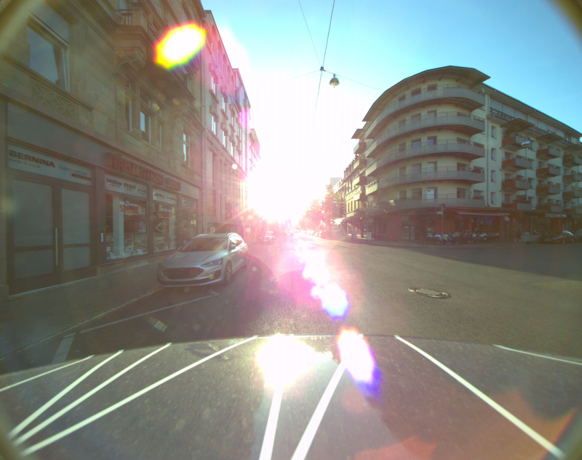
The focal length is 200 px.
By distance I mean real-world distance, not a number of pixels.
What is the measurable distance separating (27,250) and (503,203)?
134 ft

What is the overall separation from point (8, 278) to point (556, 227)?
5889cm

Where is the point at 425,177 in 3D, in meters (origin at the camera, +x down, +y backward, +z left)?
(-5.75, -21.54, -14.03)

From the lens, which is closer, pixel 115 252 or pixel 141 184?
pixel 115 252

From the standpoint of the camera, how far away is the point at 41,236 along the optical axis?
5228 mm

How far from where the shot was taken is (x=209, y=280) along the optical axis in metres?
5.05

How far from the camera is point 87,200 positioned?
21.1 feet

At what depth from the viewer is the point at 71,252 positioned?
232 inches

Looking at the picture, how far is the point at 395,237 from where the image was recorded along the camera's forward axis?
83.1 feet

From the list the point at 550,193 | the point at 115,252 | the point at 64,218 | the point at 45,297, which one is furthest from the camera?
the point at 550,193

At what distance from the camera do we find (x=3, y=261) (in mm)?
4527

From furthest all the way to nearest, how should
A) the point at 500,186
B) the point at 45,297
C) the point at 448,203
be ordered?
the point at 500,186
the point at 448,203
the point at 45,297

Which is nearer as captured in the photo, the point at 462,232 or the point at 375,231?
the point at 462,232

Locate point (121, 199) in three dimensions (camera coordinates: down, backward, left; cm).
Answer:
(-122, -767, 641)

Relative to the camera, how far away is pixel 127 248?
9.22 m

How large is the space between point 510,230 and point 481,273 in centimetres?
3080

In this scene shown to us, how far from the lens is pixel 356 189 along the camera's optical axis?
40.4 metres

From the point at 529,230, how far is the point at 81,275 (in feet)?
156

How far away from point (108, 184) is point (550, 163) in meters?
55.6

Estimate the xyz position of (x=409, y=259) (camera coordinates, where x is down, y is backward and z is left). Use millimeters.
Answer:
(1455, -10993, -6323)

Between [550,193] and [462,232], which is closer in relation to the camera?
[462,232]

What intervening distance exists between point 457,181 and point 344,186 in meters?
27.9

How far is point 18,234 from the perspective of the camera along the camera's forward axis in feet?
15.6
